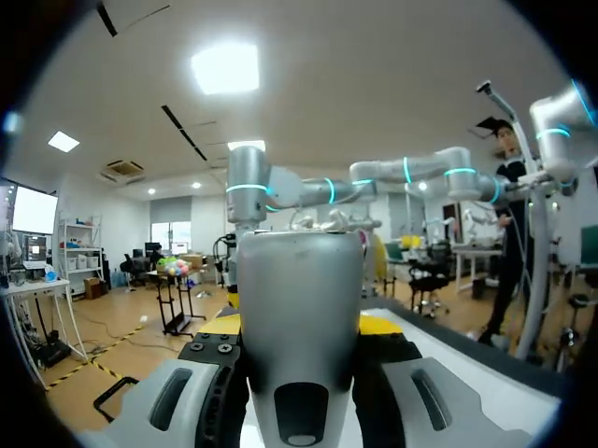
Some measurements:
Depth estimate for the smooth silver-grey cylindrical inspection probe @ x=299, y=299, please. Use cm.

6.4 centimeters

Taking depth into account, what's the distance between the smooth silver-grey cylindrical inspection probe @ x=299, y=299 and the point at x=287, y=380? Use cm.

3.7 centimeters

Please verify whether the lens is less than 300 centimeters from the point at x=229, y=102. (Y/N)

Y

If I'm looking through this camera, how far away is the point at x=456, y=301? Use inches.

85.7 inches

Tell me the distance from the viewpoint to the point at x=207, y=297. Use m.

3.463 meters

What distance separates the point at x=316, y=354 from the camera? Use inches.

2.5 inches

